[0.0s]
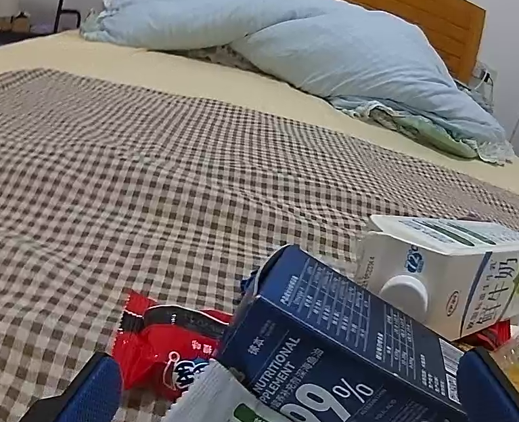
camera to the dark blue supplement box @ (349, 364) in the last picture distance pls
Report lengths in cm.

Its depth is about 16.6 cm.

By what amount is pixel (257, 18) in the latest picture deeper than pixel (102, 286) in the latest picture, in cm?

By about 96.3 cm.

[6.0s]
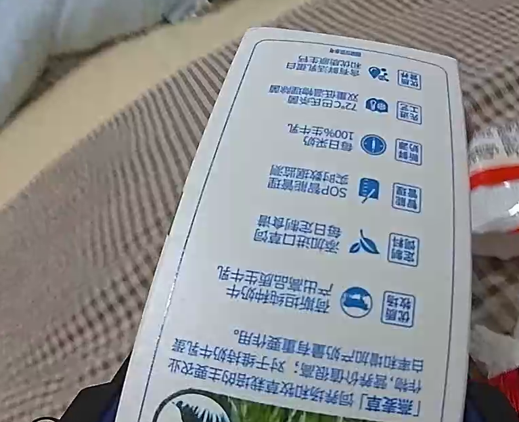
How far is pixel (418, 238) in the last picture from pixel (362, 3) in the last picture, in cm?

Roughly 52.6 cm in a straight line.

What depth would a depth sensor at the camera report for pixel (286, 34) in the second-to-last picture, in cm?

119.1 cm, roughly.

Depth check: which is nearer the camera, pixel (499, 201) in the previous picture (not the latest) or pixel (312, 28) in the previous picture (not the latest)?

Going with pixel (499, 201) in the previous picture (not the latest).

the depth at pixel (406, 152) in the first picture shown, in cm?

Its depth is about 88.8 cm.

